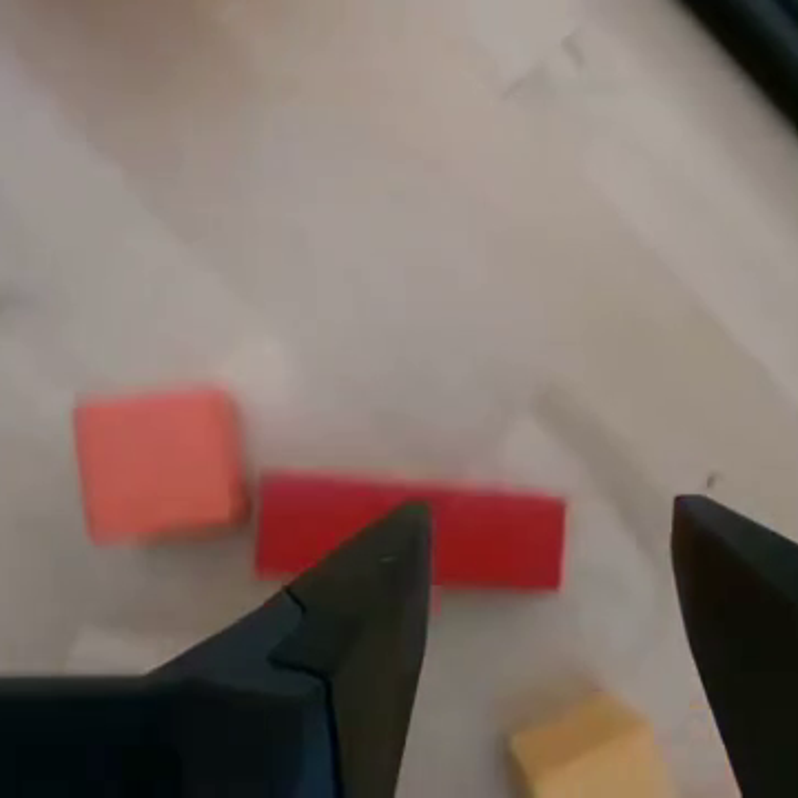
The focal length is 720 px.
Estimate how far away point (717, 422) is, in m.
0.21
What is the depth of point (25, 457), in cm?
17.5
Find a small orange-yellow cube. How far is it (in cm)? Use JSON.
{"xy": [588, 754], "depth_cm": 16.9}
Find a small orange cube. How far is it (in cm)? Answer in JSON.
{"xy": [158, 440], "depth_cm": 15.5}
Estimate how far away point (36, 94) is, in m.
0.18
